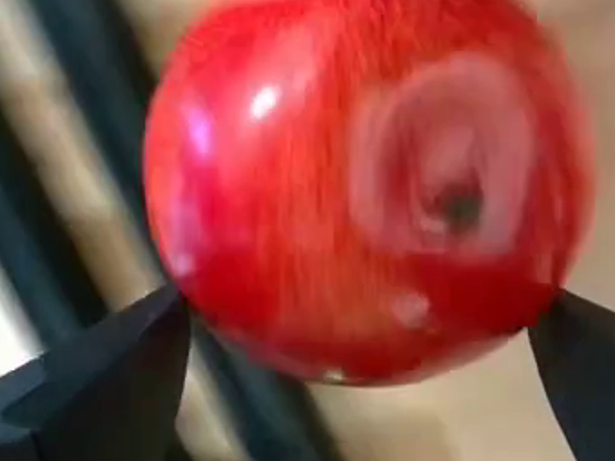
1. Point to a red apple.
column 360, row 167
